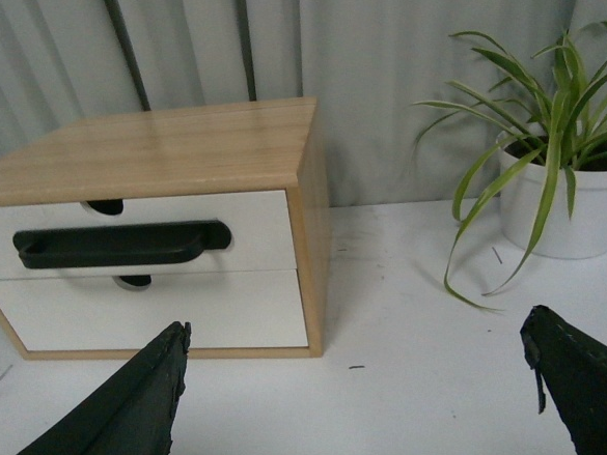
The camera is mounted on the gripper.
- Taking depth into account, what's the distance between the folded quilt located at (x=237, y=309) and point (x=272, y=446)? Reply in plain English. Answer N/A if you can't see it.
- N/A
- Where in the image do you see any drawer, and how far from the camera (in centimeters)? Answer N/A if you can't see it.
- (x=252, y=222), 34.6cm
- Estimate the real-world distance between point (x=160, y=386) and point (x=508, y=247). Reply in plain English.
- Measured in 3D, the distance from point (x=160, y=386) to point (x=508, y=247) is 57.5cm.
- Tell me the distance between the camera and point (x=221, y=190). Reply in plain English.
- The distance between the camera and point (x=221, y=190) comes out to 33.2cm.
